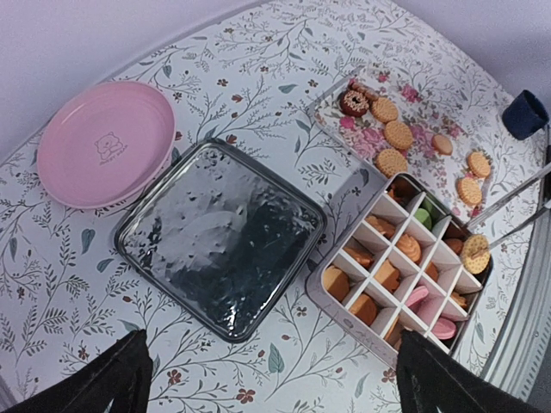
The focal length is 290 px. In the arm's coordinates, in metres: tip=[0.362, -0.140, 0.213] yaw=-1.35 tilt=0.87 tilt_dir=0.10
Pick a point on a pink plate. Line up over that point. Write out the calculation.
Pink plate: pixel (108, 141)
Where the gripper would land: (245, 333)
Gap right in the image: about -0.193 m
Gap up in the image: about 0.223 m
Image right, in the arm's axes = (cos(yaw), sin(yaw)) = (cos(-1.35), sin(-1.35)) = (0.219, -0.976)
Image up, in the arm's axes = (-sin(yaw), cos(yaw)) = (0.976, 0.219)
Move = gap right * image right + gap up * image up = -0.193 * (0.219, -0.976) + 0.223 * (0.976, 0.219) = (0.175, 0.237) m
Goal = tip + move = (0.362, -0.140) + (0.175, 0.237) = (0.537, 0.097) m
Length of the move = sqrt(0.175^2 + 0.237^2) = 0.295 m
Lined up before the move (within 0.02 m)? 0.295 >= 0.02, so no
